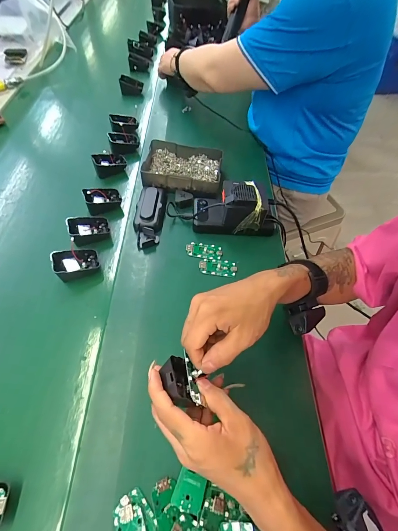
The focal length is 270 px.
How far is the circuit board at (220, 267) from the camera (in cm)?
46.8
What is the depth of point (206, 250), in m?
0.482
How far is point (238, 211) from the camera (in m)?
0.458
